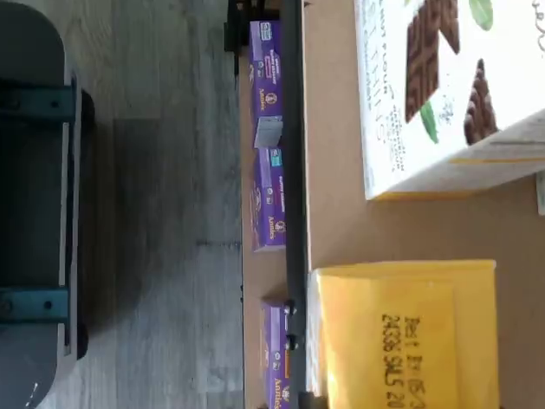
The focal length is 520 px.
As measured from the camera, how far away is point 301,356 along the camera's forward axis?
29.3cm

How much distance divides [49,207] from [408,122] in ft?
1.79

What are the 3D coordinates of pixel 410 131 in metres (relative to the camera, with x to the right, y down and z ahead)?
(0.053, -0.028, 0.202)

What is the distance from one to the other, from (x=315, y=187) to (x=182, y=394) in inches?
30.46

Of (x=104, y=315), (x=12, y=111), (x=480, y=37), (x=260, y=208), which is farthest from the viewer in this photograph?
(x=104, y=315)

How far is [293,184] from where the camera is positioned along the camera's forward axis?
1.016ft

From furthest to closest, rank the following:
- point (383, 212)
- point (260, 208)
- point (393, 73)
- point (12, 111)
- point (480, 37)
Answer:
point (260, 208) > point (12, 111) > point (383, 212) > point (393, 73) > point (480, 37)

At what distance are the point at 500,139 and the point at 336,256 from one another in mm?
126

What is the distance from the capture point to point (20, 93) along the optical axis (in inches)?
24.67

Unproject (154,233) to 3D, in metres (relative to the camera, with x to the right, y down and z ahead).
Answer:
(-0.219, 0.054, 0.974)

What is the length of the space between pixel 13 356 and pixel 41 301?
80 millimetres

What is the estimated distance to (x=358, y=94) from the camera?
0.911 feet

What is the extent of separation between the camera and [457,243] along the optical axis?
270 mm

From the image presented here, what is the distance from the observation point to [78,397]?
91.6 cm

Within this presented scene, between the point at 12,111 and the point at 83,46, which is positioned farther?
the point at 83,46

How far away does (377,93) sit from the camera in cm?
24.1

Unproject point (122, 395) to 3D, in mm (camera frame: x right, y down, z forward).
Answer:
(-264, 336, 924)

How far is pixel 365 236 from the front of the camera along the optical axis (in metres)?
0.27

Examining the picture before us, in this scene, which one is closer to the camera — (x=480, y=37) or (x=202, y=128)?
(x=480, y=37)

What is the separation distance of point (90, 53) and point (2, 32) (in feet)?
1.19

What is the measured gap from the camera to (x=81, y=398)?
0.92 meters

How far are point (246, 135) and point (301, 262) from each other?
67.6cm
